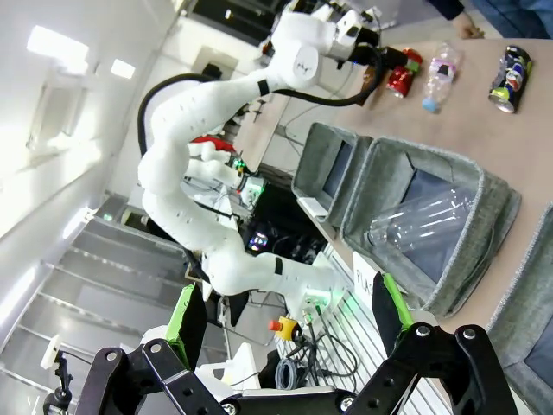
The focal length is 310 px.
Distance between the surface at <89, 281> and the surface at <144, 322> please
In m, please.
Approx. 1.04 m.
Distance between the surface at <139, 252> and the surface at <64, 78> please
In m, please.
Approx. 3.02 m.
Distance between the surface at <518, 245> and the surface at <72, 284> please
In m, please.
Approx. 4.78 m.
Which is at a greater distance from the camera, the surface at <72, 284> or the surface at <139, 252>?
The surface at <139, 252>.
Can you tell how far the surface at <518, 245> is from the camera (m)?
Approx. 0.35 m.
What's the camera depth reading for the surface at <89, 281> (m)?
Approx. 3.92 m.
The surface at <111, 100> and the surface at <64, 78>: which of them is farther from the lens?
The surface at <111, 100>.
